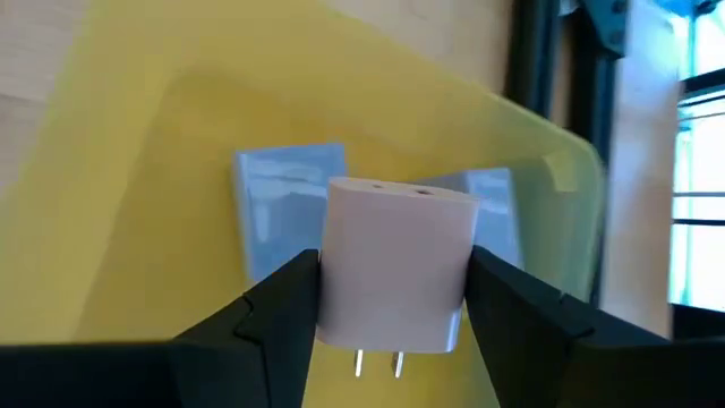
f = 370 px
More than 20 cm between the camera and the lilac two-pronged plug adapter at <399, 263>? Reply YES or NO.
NO
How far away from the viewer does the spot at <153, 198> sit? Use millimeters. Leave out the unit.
148
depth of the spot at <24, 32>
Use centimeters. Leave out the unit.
13.4
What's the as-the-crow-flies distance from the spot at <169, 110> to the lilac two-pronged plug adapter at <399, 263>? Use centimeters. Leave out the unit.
11.9
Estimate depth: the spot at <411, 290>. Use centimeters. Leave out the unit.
9.6
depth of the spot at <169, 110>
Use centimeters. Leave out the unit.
15.1
